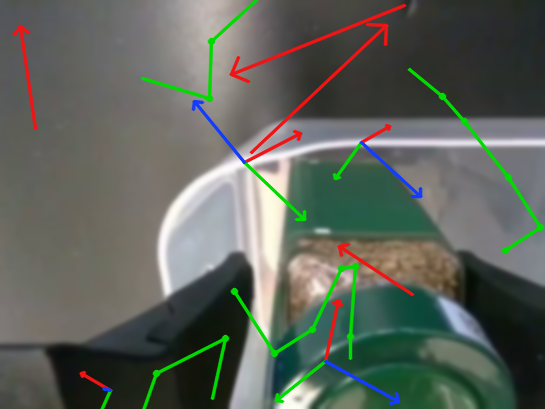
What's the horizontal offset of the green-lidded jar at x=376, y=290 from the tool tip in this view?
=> The left/right displacement of the green-lidded jar at x=376, y=290 relative to the tool tip is 0.002 m to the right.
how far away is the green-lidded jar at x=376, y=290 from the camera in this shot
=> In camera coordinates, the green-lidded jar at x=376, y=290 has a depth of 0.073 m.
